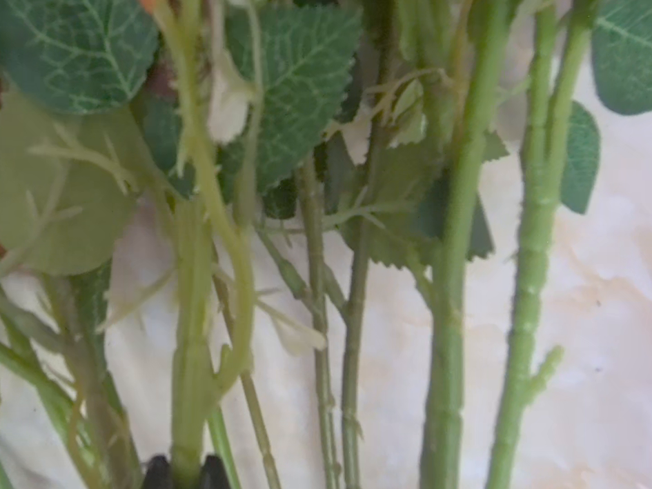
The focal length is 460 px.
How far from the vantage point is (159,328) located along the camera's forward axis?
5.71 inches

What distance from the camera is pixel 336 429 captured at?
16.0cm

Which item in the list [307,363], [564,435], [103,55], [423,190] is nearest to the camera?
[103,55]

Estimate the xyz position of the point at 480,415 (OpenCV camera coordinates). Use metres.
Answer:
(0.046, 0.051, 0.173)

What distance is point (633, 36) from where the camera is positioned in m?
0.148

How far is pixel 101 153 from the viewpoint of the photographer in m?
0.078

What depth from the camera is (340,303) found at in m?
0.158

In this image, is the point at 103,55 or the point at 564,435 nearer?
the point at 103,55

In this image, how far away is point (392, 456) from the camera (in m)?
0.166

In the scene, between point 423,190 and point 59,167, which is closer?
point 59,167

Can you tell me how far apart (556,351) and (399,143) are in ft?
0.301

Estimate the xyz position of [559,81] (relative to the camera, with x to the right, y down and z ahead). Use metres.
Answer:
(0.052, -0.037, 0.130)

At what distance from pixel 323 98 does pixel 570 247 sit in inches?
4.88

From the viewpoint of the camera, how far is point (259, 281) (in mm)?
152

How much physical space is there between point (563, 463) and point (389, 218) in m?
0.103

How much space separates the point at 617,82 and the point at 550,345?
3.02 inches

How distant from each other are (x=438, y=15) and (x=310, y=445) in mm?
122

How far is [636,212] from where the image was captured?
0.186 meters

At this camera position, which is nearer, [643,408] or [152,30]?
[152,30]

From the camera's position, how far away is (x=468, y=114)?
0.352ft

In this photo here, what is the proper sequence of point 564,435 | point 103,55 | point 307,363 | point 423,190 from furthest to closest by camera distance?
point 564,435
point 307,363
point 423,190
point 103,55

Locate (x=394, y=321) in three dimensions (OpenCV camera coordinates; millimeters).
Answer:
(20, 23, 166)
